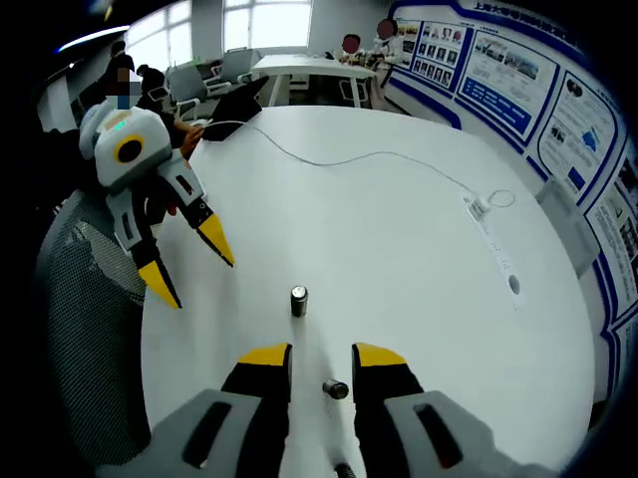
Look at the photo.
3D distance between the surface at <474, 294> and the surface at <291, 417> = 29.3 centimetres
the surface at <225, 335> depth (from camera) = 19.7 centimetres
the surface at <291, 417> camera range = 15.6 centimetres
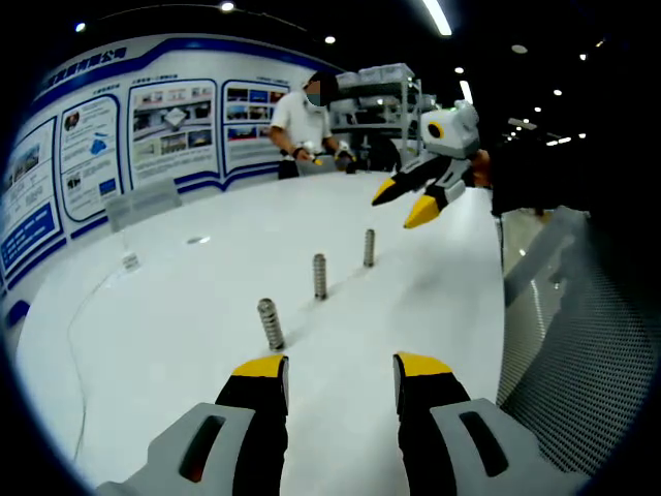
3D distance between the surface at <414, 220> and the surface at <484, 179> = 15.0 centimetres
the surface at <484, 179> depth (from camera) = 25.8 centimetres
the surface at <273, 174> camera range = 244.9 centimetres
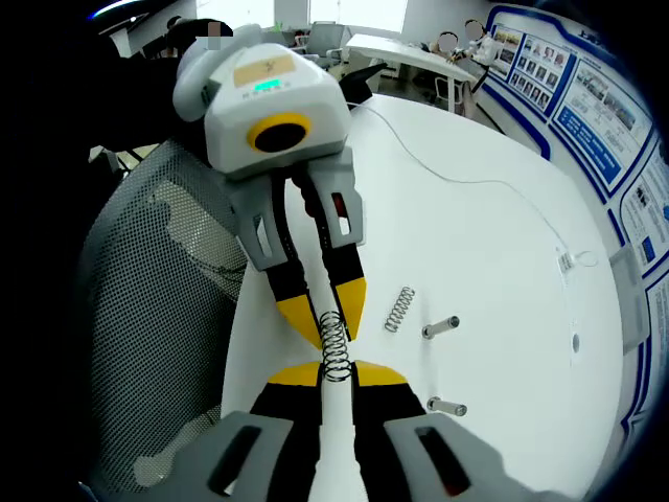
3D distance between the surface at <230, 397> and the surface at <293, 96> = 25.7 centimetres
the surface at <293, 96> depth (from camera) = 6.5 centimetres
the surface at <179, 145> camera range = 16.4 centimetres
